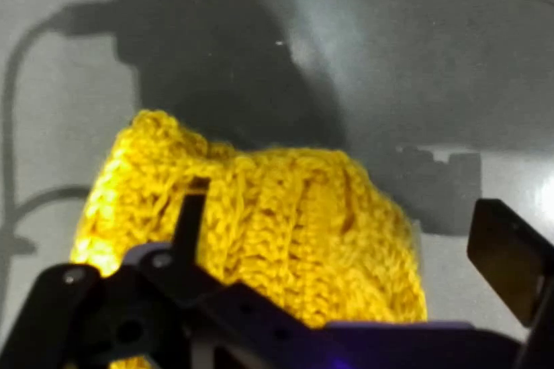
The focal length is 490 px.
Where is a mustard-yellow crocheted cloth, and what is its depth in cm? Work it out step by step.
Pixel: (305, 235)
Edge pixels: (95, 181), (416, 261)
Apparent size = √((416 − 95)² + (261 − 181)²) = 331 px
Real size ≈ 12.8 cm
Depth = focal length × real size ÷ apparent size = 490 × 12.8 ÷ 331 = 18.9 cm
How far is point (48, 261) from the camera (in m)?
0.230
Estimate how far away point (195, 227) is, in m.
0.134
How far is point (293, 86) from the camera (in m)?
0.235
